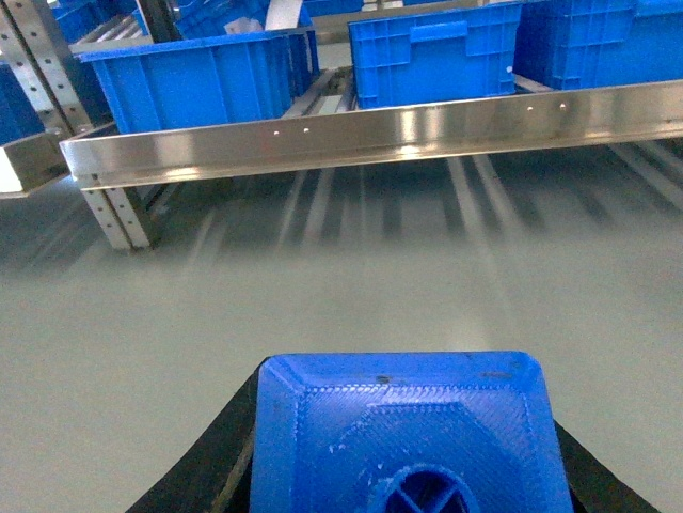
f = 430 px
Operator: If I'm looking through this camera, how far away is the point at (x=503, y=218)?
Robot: About 1.135 m
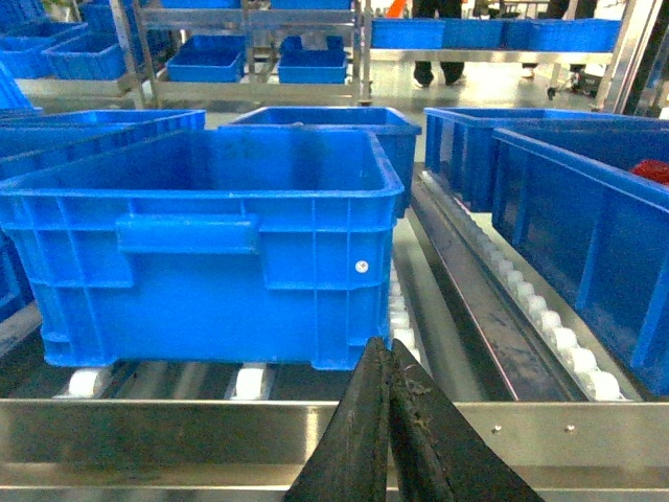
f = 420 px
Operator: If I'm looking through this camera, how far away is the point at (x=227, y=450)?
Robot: About 0.328 m
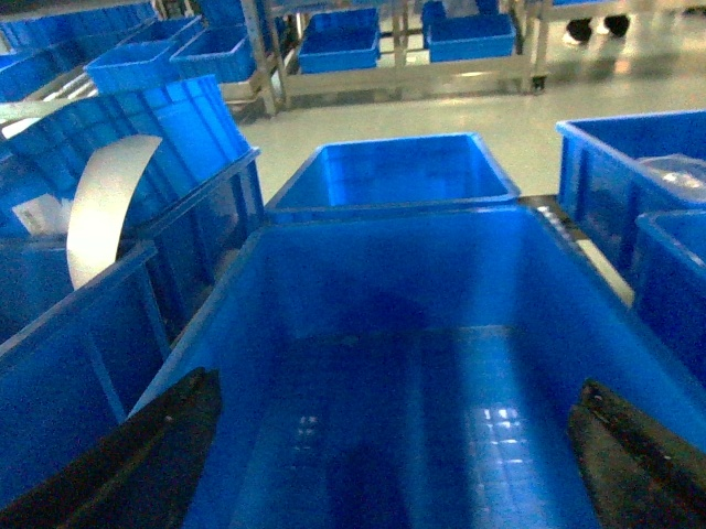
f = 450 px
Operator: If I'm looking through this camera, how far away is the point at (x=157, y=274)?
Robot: About 0.568 m
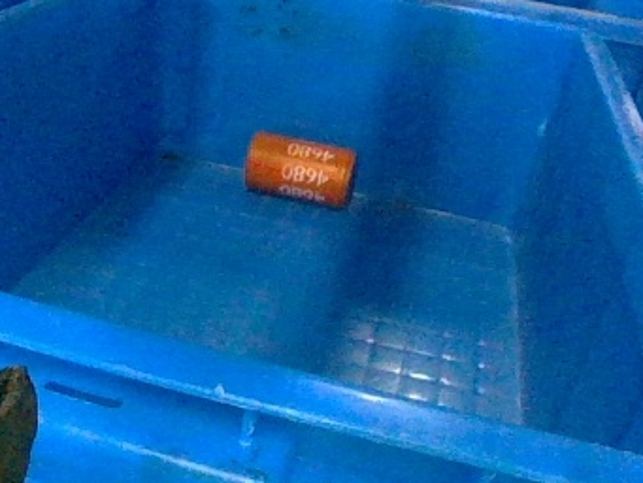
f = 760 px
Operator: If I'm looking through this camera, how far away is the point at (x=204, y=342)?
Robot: About 0.441 m
